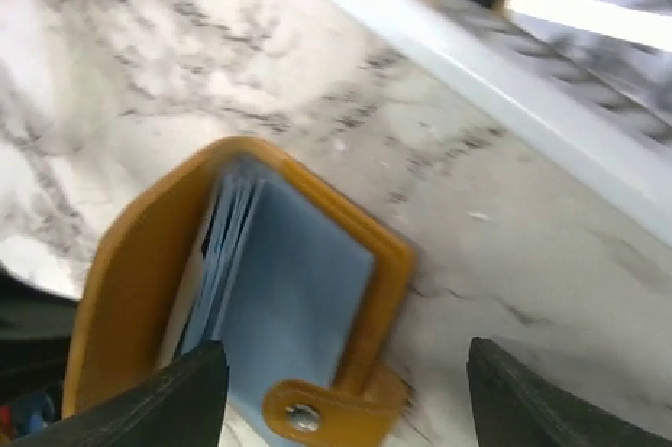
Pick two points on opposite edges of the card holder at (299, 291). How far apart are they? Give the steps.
True span ≈ 8.0 cm
Edge pixels: (95, 258), (384, 340)
Apparent span = √((384 - 95)² + (340 - 258)²) = 300 px
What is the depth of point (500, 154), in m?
0.139
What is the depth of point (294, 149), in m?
0.181
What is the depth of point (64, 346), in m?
0.150
